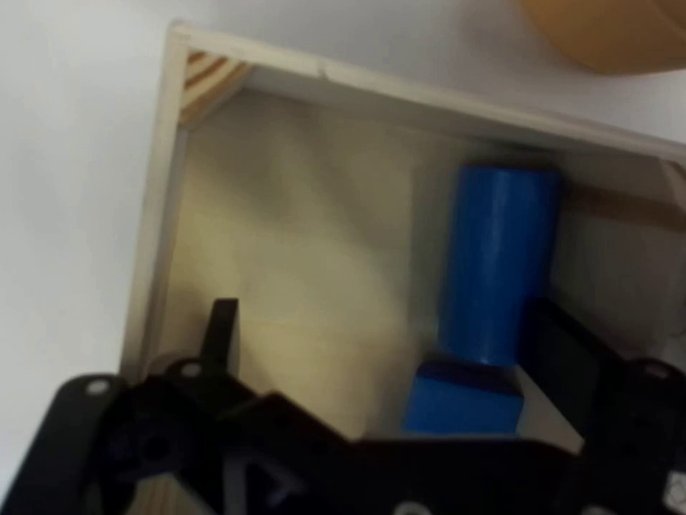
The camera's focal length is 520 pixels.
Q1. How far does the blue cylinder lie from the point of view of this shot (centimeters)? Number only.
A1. 15.2

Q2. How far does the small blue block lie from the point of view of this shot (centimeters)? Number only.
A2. 16.9

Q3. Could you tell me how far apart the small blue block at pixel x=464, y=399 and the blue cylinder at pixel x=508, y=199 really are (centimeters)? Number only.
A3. 6.5

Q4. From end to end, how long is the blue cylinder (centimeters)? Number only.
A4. 5.9

